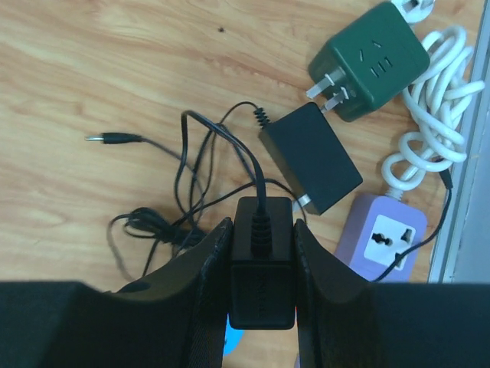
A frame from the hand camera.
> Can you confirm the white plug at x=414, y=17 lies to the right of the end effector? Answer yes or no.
yes
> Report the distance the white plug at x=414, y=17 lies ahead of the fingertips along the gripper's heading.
6.2 inches more.
